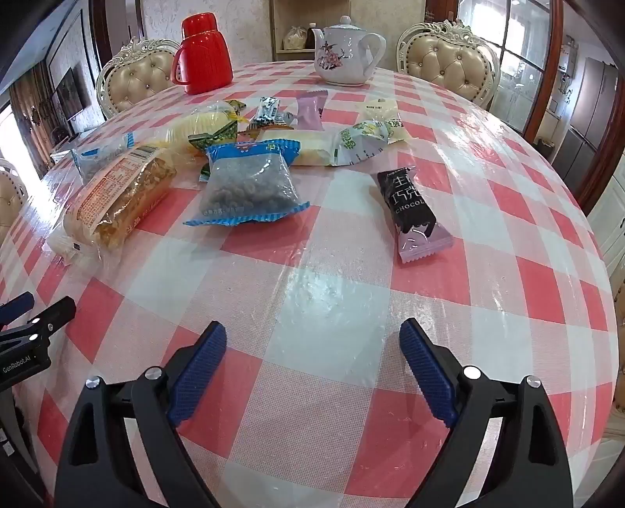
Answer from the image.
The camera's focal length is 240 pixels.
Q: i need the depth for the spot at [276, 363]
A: 0.109 meters
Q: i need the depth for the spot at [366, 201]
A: 0.180 meters
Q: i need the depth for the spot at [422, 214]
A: 0.139 meters
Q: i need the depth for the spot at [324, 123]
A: 0.278 meters
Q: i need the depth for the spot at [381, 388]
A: 0.100 meters
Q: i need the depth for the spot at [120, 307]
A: 0.125 meters
